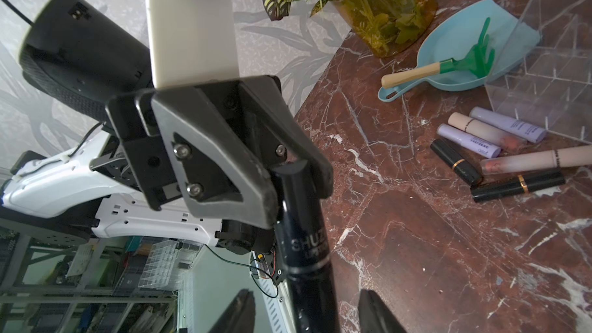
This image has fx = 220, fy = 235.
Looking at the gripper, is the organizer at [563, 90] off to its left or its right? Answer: right
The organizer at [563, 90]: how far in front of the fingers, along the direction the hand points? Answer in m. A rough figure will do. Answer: roughly 0.21 meters
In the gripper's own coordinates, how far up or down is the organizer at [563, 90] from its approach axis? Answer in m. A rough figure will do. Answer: 0.05 meters up
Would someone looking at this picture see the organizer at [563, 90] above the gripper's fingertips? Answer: yes
